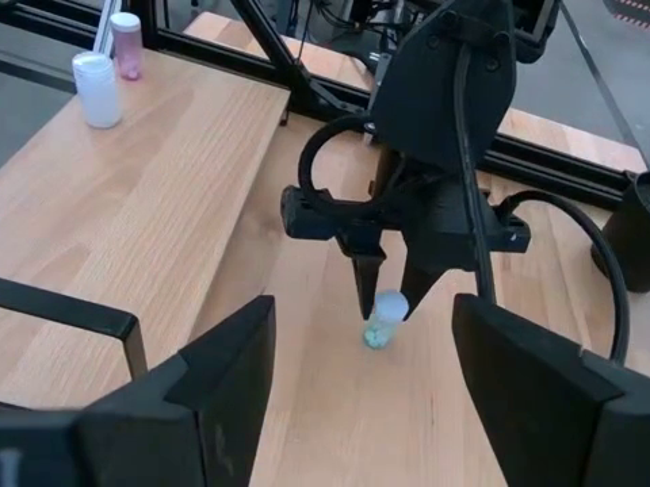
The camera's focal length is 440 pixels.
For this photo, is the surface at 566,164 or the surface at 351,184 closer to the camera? the surface at 351,184
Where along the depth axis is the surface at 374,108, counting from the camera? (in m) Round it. That's 0.21 meters.
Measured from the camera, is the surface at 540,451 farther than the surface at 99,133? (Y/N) N.
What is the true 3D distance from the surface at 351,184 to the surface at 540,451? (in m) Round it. Just about 0.46 meters.
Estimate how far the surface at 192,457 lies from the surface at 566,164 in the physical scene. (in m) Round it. The distance is about 0.69 meters.
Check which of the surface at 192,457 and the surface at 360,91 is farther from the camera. Looks like the surface at 360,91.
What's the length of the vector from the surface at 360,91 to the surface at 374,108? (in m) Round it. About 0.43 meters apart.
